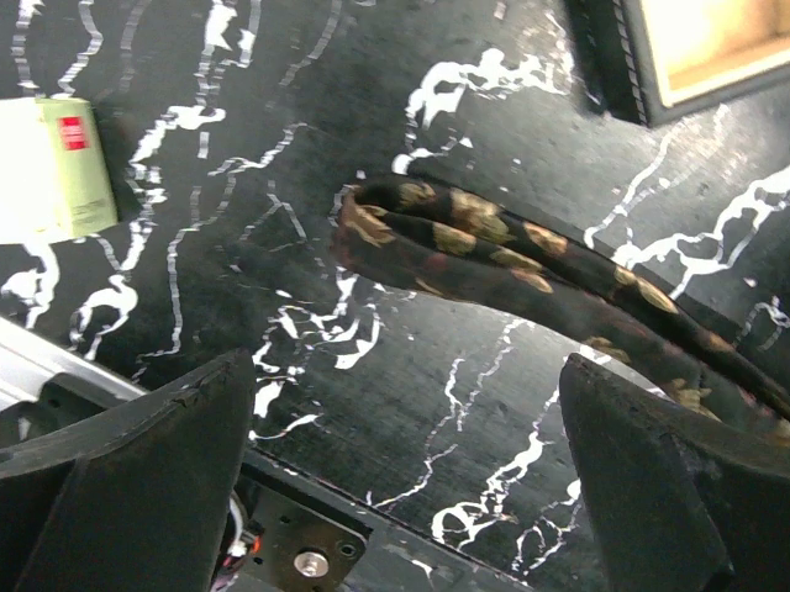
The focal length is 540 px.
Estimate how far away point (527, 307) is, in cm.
22.1
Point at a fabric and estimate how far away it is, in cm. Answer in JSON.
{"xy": [582, 290], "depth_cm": 22.3}
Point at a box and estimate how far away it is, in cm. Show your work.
Position in the image: (3, 179)
Edges: (5, 99), (8, 242)
Span in pixels = √((8 - 5)² + (242 - 99)²) = 143 px
Real span ≈ 5.6 cm
Distance from the camera = focal length × real span / span in pixels = 540 × 5.6 / 143 = 21.1 cm
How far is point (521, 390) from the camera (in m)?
0.261
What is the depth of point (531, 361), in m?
0.255
